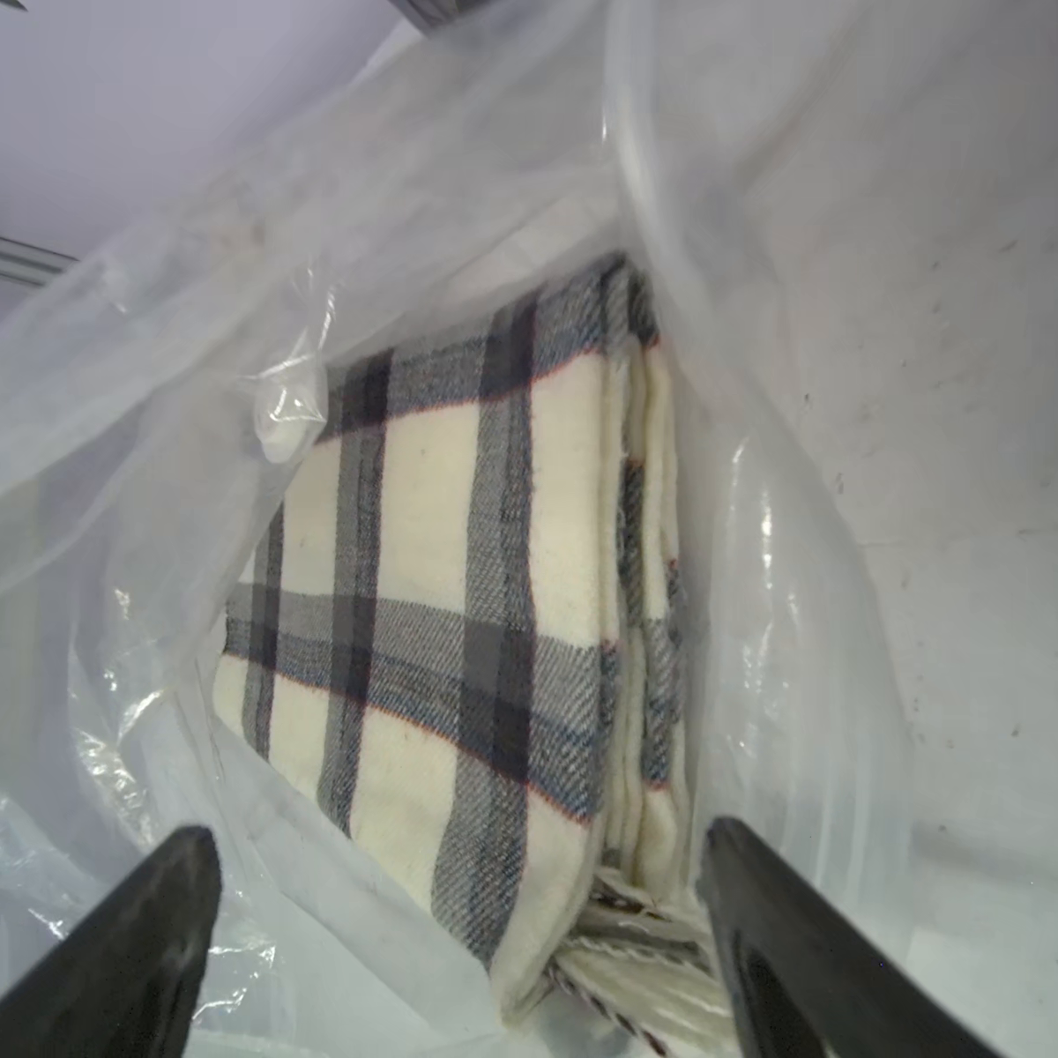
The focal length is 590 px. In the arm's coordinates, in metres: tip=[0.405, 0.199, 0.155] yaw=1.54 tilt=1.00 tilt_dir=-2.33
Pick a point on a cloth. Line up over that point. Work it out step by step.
Cloth: pixel (447, 674)
Where the gripper would land: (791, 737)
Error right in the picture ≈ -0.122 m
Error up in the picture ≈ 0.010 m
Picture right, in the arm's axes = (cos(yaw), sin(yaw)) = (cos(1.54), sin(1.54)) = (0.031, 1.000)
Picture up, in the arm's axes = (-sin(yaw), cos(yaw)) = (-1.000, 0.031)
Move = error right × picture right + error up × picture up = -0.122 × (0.031, 1.000) + 0.010 × (-1.000, 0.031) = (-0.014, -0.122) m
New position = tip + move = (0.405, 0.199) + (-0.014, -0.122) = (0.391, 0.077) m
Length of the move = √((-0.014)² + (-0.122)²) = 0.123 m
Lined up before the move (within 0.02 m)? 0.123 ≥ 0.02, so no
